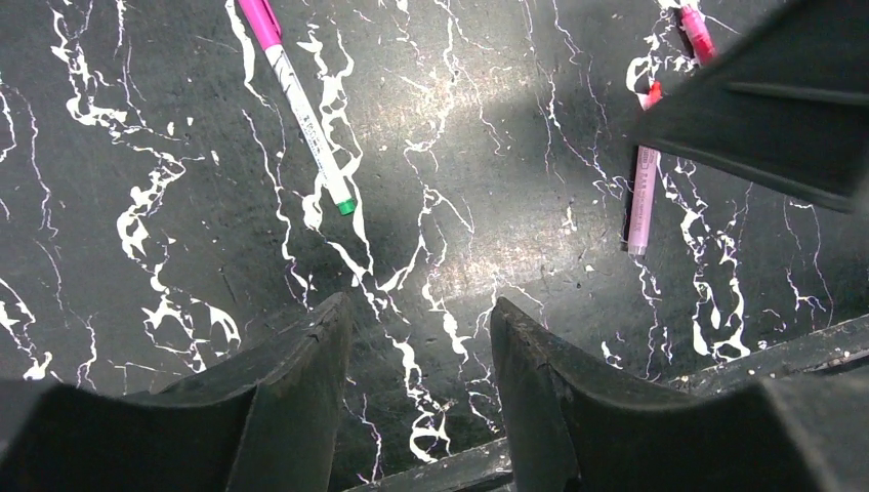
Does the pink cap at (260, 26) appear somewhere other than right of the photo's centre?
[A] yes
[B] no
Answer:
[A]
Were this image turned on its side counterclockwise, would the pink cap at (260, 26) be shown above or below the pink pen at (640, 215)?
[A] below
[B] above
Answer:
[A]
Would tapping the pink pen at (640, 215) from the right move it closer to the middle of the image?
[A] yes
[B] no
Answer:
[A]
